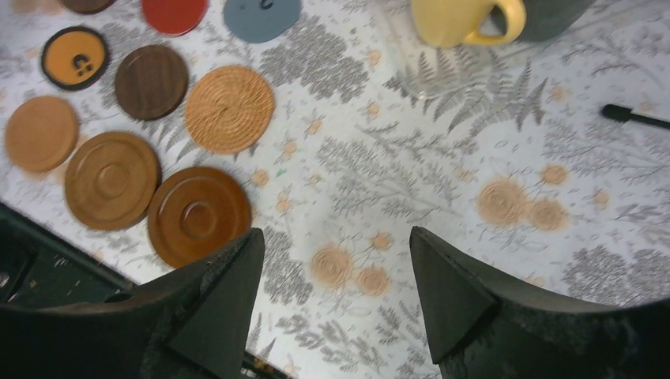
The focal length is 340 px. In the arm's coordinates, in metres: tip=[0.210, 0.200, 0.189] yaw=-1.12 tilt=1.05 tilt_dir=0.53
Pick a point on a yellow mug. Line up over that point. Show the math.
Yellow mug: pixel (447, 19)
Where the gripper would land: (364, 243)
Error right in the image ~ 0.078 m
Error up in the image ~ 0.189 m
Image right, in the arm's axes = (cos(yaw), sin(yaw)) = (cos(-1.12), sin(-1.12)) = (0.436, -0.900)
Image up, in the arm's axes = (-sin(yaw), cos(yaw)) = (0.900, 0.436)
Move = error right * image right + error up * image up = 0.078 * (0.436, -0.900) + 0.189 * (0.900, 0.436) = (0.204, 0.012) m
Goal = tip + move = (0.210, 0.200) + (0.204, 0.012) = (0.414, 0.212) m
Distance to move = sqrt(0.204**2 + 0.012**2) = 0.204 m
Lined up already (within 0.02 m)? 0.204 >= 0.02, so no
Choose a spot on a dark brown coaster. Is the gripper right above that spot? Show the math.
Dark brown coaster: pixel (152, 74)
Where the gripper would land: (364, 243)
Error right in the image ~ -0.234 m
Error up in the image ~ 0.189 m
Image right, in the arm's axes = (cos(yaw), sin(yaw)) = (cos(-1.12), sin(-1.12)) = (0.436, -0.900)
Image up, in the arm's axes = (-sin(yaw), cos(yaw)) = (0.900, 0.436)
Move = error right * image right + error up * image up = -0.234 * (0.436, -0.900) + 0.189 * (0.900, 0.436) = (0.068, 0.293) m
Goal = tip + move = (0.210, 0.200) + (0.068, 0.293) = (0.278, 0.493) m
Distance to move = sqrt(0.068**2 + 0.293**2) = 0.301 m
Lined up (within 0.02 m)? 0.301 >= 0.02, so no
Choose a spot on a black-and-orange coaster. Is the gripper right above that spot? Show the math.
Black-and-orange coaster: pixel (75, 53)
Where the gripper would land: (364, 243)
Error right in the image ~ -0.339 m
Error up in the image ~ 0.225 m
Image right, in the arm's axes = (cos(yaw), sin(yaw)) = (cos(-1.12), sin(-1.12)) = (0.436, -0.900)
Image up, in the arm's axes = (-sin(yaw), cos(yaw)) = (0.900, 0.436)
Move = error right * image right + error up * image up = -0.339 * (0.436, -0.900) + 0.225 * (0.900, 0.436) = (0.055, 0.403) m
Goal = tip + move = (0.210, 0.200) + (0.055, 0.403) = (0.265, 0.603) m
Distance to move = sqrt(0.055**2 + 0.403**2) = 0.407 m
Lined up (within 0.02 m)? 0.407 >= 0.02, so no
